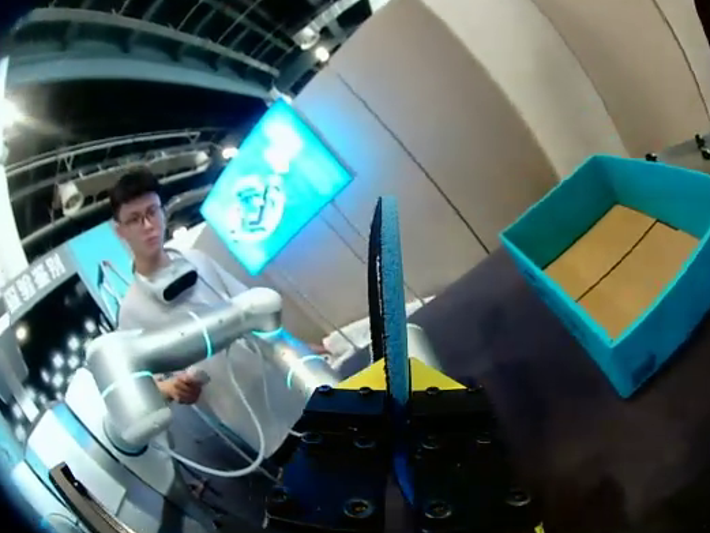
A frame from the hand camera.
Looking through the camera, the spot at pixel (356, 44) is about 131 centimeters away.
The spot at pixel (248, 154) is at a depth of 157 centimeters.
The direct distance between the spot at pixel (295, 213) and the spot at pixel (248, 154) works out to 47 centimeters.
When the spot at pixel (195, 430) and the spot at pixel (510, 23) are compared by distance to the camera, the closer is the spot at pixel (510, 23).
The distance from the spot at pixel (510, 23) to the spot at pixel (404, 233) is 155 centimeters.
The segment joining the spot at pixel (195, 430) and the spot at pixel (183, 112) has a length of 698 centimeters.
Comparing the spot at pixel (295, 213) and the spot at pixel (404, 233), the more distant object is the spot at pixel (404, 233).
